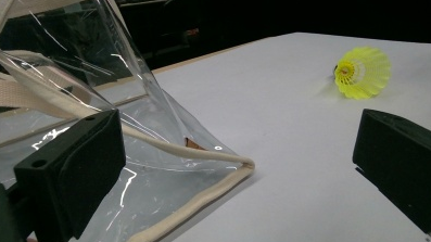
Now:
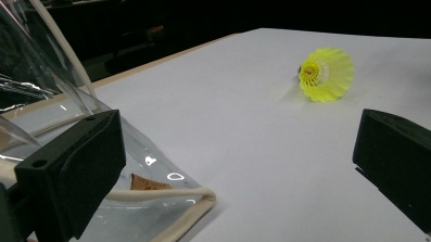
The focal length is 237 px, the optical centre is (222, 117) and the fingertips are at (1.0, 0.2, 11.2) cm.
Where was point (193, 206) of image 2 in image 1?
[235, 171]
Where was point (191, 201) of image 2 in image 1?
[233, 168]
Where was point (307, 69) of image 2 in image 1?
[343, 69]
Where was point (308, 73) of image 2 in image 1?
[344, 73]
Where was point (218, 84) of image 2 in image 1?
[255, 79]
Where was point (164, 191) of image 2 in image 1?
[213, 153]
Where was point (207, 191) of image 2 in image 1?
[248, 159]
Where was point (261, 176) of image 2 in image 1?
[295, 155]
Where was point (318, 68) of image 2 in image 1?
[354, 68]
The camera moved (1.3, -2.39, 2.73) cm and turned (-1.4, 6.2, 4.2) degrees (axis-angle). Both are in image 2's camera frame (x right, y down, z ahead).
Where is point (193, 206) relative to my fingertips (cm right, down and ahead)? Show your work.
Same point in image 1: (235, 171)
Lens distortion: small
With the camera's turn undone = (235, 171) rotated by (1.4, -6.2, -4.2) degrees = (213, 165)
Disparity in y = 165 - 206 = -41 px
Pixels from centre = 165 - 117 = 48 px
Depth = (focal length * move down - pixels from centre * move ahead) / disparity = (237 * (-2.39) - 48 * 2.73) / (-41) = (-566.43 - 131.04) / (-41) = -697.47 / (-41) = 17.0 cm
Right of the camera = (x - centre x) * depth / focal length = (193 - 222) * 17.0 / 237 = -2.1 cm
Down from the camera = (y - centre y) * depth / focal length = (206 - 117) * 17.0 / 237 = 6.4 cm
Offset = (right, down, depth) - fingertips = (-2.1, 6.4, 17.0) - (1.0, 0.2, 11.2) = (-3.1, 6.2, 5.8) cm
Between the fingers? no
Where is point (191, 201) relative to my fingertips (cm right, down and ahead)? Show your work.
Same point in image 1: (233, 168)
Lens distortion: small
With the camera's turn undone = (233, 168) rotated by (1.4, -6.2, -4.2) degrees = (211, 162)
Disparity in y = 162 - 201 = -39 px
Pixels from centre = 162 - 117 = 45 px
Depth = (focal length * move down - pixels from centre * move ahead) / disparity = (237 * (-2.39) - 45 * 2.73) / (-39) = (-566.43 - 122.85) / (-39) = -689.28 / (-39) = 17.7 cm
Right of the camera = (x - centre x) * depth / focal length = (191 - 222) * 17.7 / 237 = -2.3 cm
Down from the camera = (y - centre y) * depth / focal length = (201 - 117) * 17.7 / 237 = 6.3 cm
Offset = (right, down, depth) - fingertips = (-2.3, 6.3, 17.7) - (1.0, 0.2, 11.2) = (-3.3, 6.1, 6.5) cm
Between the fingers? no
